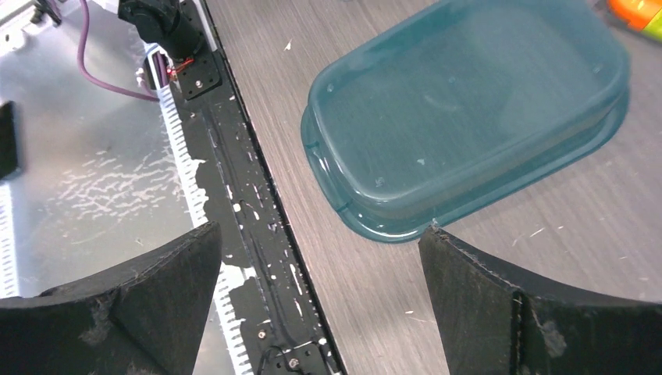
[request] What's the distance to pixel (x=267, y=230) from the camera position? A rough figure will do. Answer in a sentence.
[reply] The estimated depth of pixel (x=267, y=230) from the camera is 18 inches.
[request] Compute the norm of the vector from pixel (x=605, y=89) to pixel (x=77, y=358). A rough figure will do. Answer in a sentence.
[reply] A straight line from pixel (x=605, y=89) to pixel (x=77, y=358) would be 17 inches long.
[request] Say the depth of pixel (x=605, y=89). A rough figure will do. Answer in a sentence.
[reply] Looking through the camera, pixel (x=605, y=89) is about 13 inches away.
[request] Looking at this photo, what's the depth of pixel (x=581, y=246)? A rough figure will do. Answer in a sentence.
[reply] From the viewpoint of this photo, pixel (x=581, y=246) is 14 inches away.
[request] How far is pixel (x=195, y=222) from me, looking through this camera? A rough figure will do. Answer in a sentence.
[reply] Pixel (x=195, y=222) is at a depth of 19 inches.
